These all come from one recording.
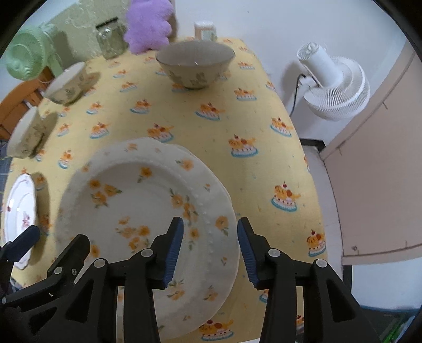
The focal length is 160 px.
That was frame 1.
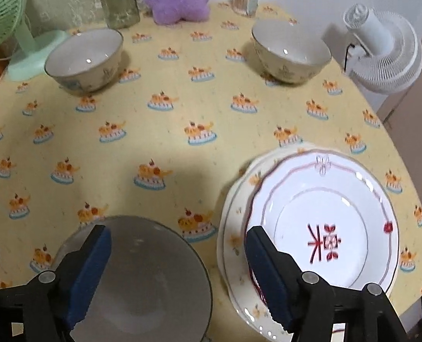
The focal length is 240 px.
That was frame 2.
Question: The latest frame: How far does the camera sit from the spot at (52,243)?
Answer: Approximately 21.9 cm.

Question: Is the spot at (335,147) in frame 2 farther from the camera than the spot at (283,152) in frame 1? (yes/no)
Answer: Yes.

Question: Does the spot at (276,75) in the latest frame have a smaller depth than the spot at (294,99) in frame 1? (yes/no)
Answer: Yes.

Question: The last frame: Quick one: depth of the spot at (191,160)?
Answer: Approximately 27.9 cm.

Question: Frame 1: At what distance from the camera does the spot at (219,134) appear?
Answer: Approximately 21.9 cm.

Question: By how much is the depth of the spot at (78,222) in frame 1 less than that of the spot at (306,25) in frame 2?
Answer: 48.4 cm.

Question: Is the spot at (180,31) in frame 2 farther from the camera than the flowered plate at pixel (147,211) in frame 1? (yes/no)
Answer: Yes.

